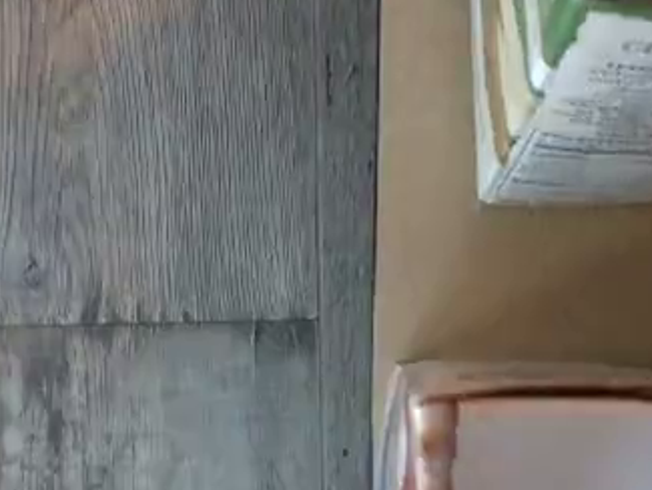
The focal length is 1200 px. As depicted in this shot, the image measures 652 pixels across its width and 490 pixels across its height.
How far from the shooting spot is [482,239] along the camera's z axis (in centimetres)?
33.8

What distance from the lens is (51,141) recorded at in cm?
43.8

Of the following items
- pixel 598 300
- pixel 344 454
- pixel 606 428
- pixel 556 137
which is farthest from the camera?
pixel 344 454

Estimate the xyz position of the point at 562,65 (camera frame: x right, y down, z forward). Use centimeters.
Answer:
(3.3, -2.5, 16.9)

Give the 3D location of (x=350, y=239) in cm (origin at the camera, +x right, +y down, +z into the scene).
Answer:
(0.8, -0.2, 42.3)

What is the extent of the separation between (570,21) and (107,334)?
305 millimetres

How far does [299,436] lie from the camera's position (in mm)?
418

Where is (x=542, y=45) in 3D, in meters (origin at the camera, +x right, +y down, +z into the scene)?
(0.031, -0.028, 0.171)

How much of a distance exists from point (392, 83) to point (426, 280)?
0.057 m

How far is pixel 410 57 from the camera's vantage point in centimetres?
34.7

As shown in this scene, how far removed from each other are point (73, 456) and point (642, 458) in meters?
0.319

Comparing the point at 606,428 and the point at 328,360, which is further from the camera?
the point at 328,360

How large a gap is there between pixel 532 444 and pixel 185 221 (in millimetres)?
304

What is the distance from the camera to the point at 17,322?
1.419 feet

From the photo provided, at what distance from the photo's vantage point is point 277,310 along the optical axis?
16.65 inches

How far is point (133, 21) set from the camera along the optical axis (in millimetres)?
440

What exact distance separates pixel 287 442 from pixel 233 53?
0.138m

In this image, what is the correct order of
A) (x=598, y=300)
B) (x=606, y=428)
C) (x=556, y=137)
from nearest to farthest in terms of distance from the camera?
(x=606, y=428) < (x=556, y=137) < (x=598, y=300)

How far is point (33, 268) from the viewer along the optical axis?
0.434 meters

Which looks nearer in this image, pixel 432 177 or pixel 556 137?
pixel 556 137

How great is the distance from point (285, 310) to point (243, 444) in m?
0.049

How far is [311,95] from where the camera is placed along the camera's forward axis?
43.0 cm

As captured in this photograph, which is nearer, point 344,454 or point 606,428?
point 606,428
